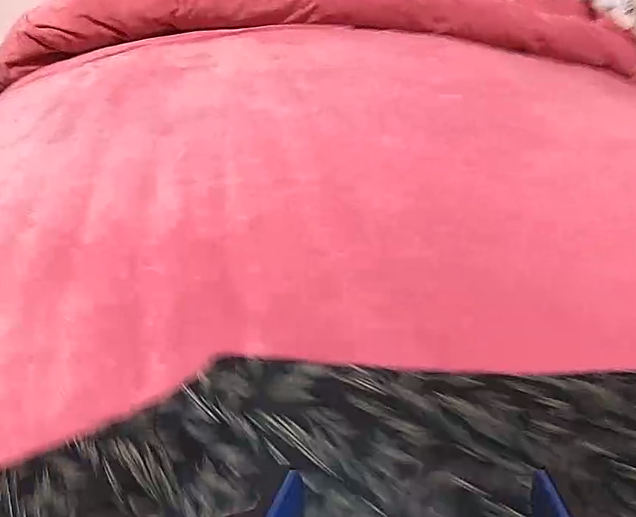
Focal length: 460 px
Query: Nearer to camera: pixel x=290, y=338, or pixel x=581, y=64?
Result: The closer one is pixel x=290, y=338.
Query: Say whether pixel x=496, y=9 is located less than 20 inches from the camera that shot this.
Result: No
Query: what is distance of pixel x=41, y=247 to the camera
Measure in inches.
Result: The camera is 10.7 inches from pixel x=41, y=247.
